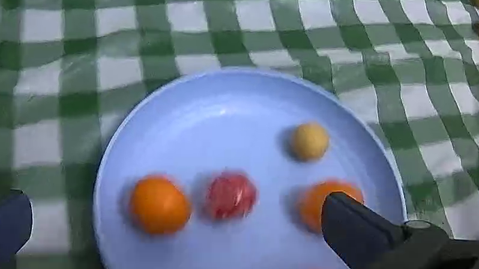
Which of the orange fruit @ (x=161, y=210) or the yellow fruit @ (x=311, y=140) would come nearer the other if slid rightward in the camera's view? The orange fruit.
If a laser pointer held at the yellow fruit @ (x=311, y=140) put its dot on the orange fruit @ (x=161, y=210), in which direction across the image was it shining, left or right? Left.
Reading the picture upward from its lower edge, which comes last, the yellow fruit @ (x=311, y=140) or the orange fruit @ (x=161, y=210)? The yellow fruit.
